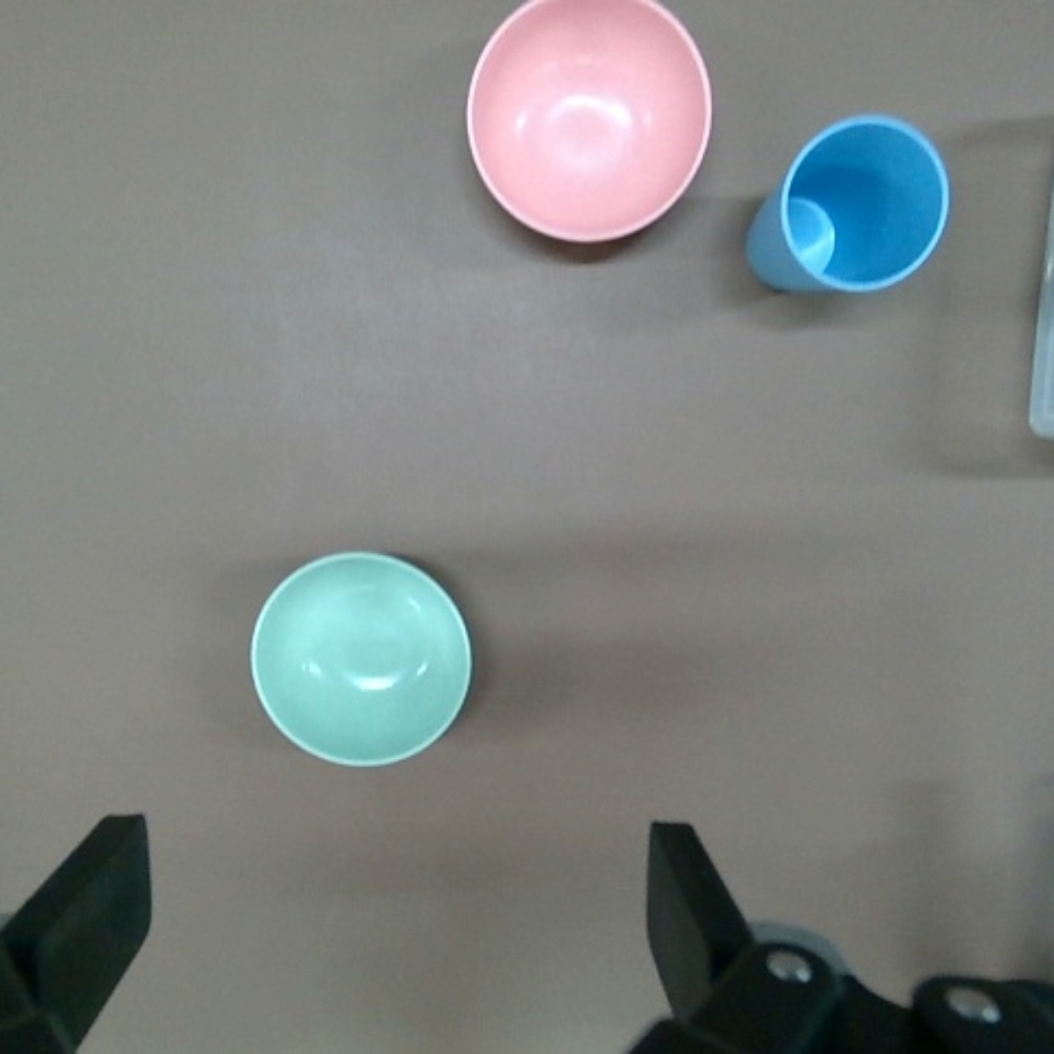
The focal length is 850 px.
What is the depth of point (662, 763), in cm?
57.6
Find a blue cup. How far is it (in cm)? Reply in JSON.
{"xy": [855, 218], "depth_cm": 49.6}
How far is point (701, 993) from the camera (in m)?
0.112
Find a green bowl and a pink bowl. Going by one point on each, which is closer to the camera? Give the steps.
Green bowl: at (361, 648), depth: about 56.5 cm
Pink bowl: at (591, 88), depth: about 50.2 cm
Depths: 50.2 < 56.5
Answer: pink bowl
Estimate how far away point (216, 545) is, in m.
0.565
